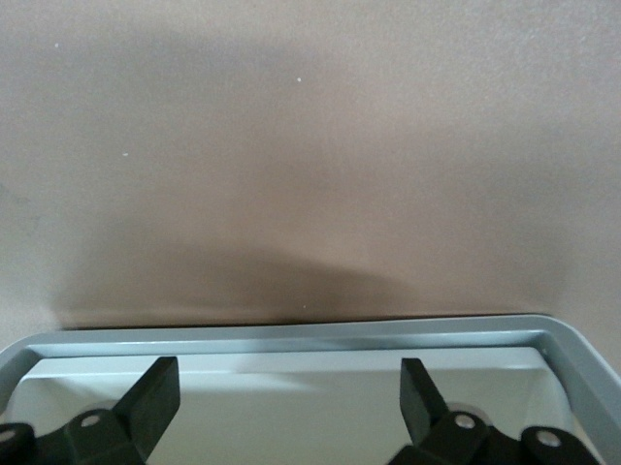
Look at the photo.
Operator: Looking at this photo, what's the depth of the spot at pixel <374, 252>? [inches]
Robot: Approx. 6.8 in
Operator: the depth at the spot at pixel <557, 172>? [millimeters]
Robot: Approx. 148 mm
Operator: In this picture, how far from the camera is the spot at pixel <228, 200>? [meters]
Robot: Approx. 0.166 m
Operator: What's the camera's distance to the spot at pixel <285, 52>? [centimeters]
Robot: Approx. 13.6 cm
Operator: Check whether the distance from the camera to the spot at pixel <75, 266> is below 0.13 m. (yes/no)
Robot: No
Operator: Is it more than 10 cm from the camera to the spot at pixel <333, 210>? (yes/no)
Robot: Yes
